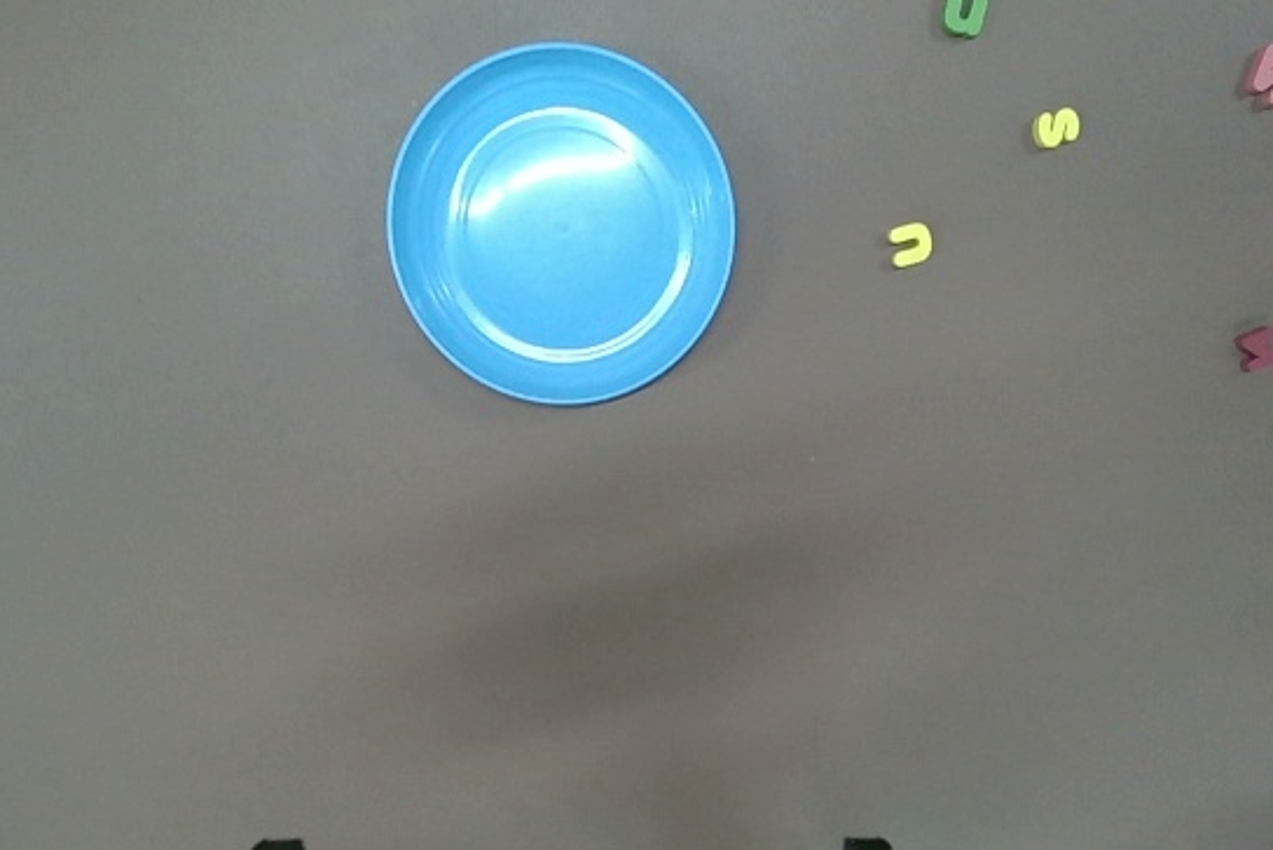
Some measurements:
> Looking at the picture, what's the actual width of the blue plate? Roughly is fine. Tell me briefly.
Just about 20 centimetres.
